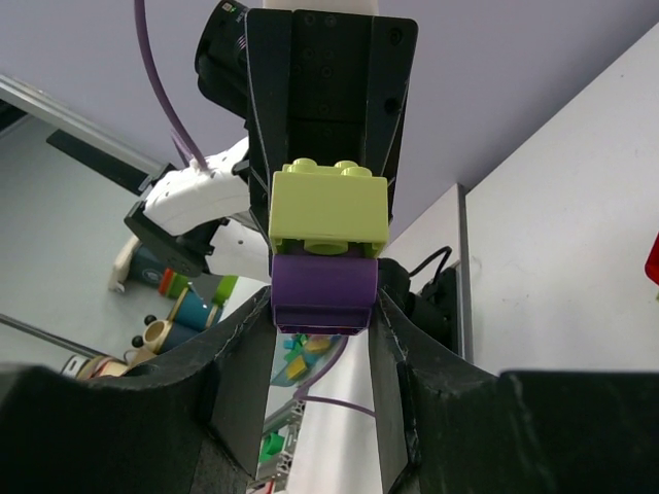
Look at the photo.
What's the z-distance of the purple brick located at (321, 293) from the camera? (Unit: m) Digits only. 0.118
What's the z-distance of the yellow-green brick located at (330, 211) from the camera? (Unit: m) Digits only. 0.106
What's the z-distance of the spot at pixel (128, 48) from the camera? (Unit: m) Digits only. 0.650
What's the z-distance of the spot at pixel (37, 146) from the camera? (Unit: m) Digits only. 2.675
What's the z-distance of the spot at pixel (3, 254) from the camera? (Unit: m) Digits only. 2.323
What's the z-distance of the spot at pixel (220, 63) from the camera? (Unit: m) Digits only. 0.268
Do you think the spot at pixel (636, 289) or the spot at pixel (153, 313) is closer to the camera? spot at pixel (636, 289)
